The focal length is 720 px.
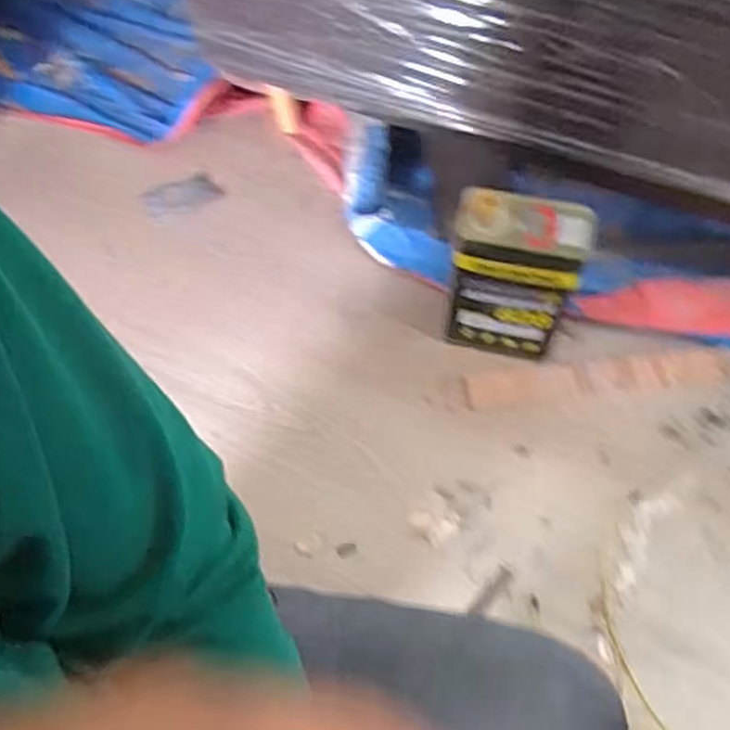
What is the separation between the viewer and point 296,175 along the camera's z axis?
131.2 cm

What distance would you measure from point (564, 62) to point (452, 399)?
47.8cm

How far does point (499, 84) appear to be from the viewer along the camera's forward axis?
991 mm

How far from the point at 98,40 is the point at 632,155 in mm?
1177

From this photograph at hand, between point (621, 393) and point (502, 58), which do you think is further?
point (621, 393)

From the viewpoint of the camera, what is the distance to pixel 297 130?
1341 mm

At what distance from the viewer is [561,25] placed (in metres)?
0.90

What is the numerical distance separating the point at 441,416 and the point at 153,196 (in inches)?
27.57

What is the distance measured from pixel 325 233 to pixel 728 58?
0.66 meters

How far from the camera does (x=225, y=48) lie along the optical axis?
1.22m

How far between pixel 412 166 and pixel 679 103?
1.506ft

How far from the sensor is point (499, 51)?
95.6 cm

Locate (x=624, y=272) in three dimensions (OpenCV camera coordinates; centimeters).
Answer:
(41.9, -14.9, 114.1)

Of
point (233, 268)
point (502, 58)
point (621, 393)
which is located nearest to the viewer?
point (502, 58)

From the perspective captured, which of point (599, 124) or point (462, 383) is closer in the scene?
point (599, 124)

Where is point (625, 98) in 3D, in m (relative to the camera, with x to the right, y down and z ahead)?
(0.341, -0.347, 0.936)

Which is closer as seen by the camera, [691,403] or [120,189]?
[691,403]

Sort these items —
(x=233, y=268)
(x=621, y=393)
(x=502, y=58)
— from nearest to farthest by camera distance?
(x=502, y=58)
(x=621, y=393)
(x=233, y=268)

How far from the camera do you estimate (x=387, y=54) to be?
1.04 metres

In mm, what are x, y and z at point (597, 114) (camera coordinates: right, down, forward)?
(313, -336, 964)

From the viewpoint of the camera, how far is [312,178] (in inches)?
51.58

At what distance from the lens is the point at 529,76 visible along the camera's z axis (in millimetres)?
965

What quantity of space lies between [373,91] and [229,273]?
38.4 centimetres
